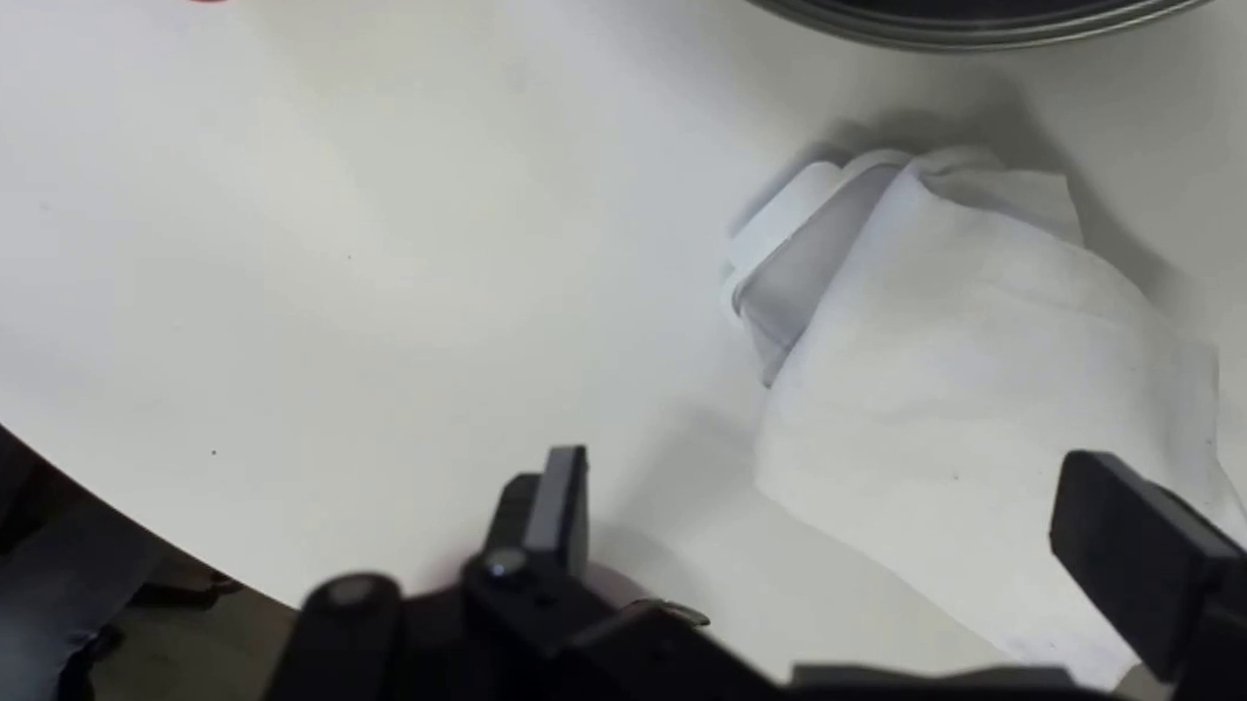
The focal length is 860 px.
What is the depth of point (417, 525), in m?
0.483
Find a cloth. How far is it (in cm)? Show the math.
Location: (986, 356)
Endpoints: (926, 595), (1128, 282)
Span in pixels = sqrt((1128 - 926)^2 + (595 - 282)^2) = 373 px
Actual span ≈ 12.8 cm
Depth = focal length * actual span / span in pixels = 860 * 12.8 / 373 = 29.5 cm
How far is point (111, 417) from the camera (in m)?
0.448
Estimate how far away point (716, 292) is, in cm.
38.6
